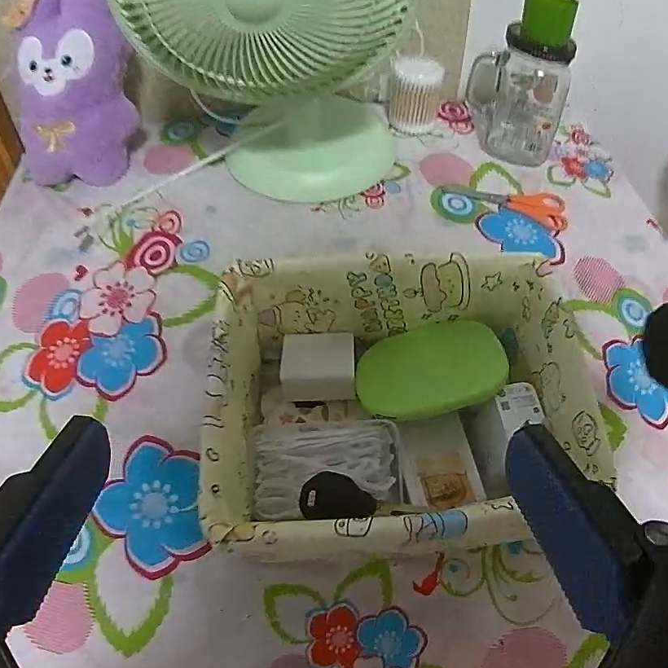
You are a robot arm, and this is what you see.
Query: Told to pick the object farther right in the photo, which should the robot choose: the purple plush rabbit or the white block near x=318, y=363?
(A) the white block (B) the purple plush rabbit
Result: (A) the white block
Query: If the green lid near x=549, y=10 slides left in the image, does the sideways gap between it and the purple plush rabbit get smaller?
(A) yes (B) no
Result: (A) yes
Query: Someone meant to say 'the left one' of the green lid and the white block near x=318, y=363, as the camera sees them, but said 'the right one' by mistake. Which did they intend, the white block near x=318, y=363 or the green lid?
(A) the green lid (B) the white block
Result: (B) the white block
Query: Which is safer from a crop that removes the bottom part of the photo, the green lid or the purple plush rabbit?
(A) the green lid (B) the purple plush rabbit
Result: (A) the green lid
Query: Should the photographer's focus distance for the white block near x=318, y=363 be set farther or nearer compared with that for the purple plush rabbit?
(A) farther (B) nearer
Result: (B) nearer
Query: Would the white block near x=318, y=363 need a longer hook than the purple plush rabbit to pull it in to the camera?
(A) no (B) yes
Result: (A) no
